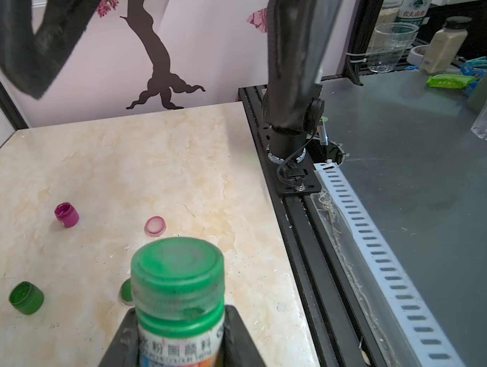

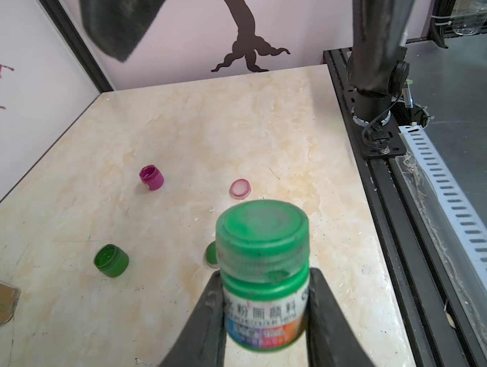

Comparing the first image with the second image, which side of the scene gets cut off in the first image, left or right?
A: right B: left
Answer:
B
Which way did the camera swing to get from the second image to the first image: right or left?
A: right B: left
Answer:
A
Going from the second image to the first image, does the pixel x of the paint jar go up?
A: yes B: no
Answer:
B
